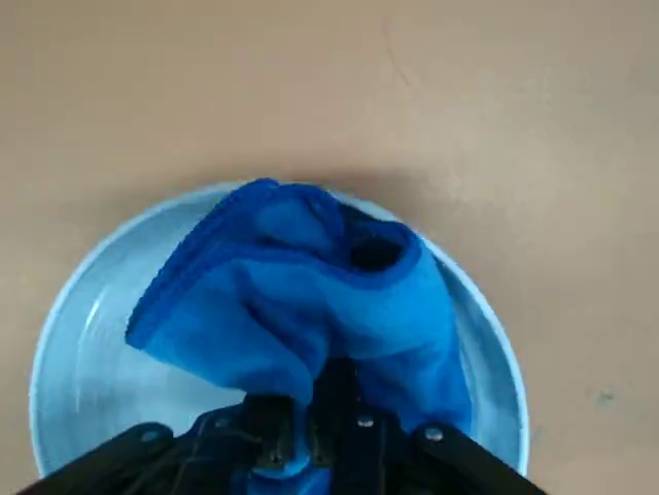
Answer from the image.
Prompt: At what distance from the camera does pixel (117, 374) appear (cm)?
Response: 17.6 centimeters

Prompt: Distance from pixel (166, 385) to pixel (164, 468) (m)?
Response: 0.095 meters

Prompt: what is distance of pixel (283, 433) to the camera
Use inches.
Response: 4.4 inches

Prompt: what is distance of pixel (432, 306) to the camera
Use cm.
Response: 13.1 centimeters

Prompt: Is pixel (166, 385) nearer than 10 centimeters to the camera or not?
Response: No

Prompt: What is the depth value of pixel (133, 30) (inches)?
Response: 6.3 inches

